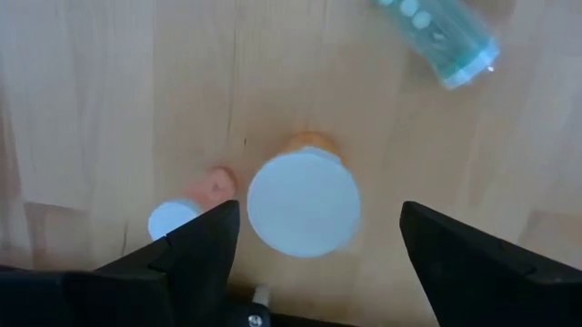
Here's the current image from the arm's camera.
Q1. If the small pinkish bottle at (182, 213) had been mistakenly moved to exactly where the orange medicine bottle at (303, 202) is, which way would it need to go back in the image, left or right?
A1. left

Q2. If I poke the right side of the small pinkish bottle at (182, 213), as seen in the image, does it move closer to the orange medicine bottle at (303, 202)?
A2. no

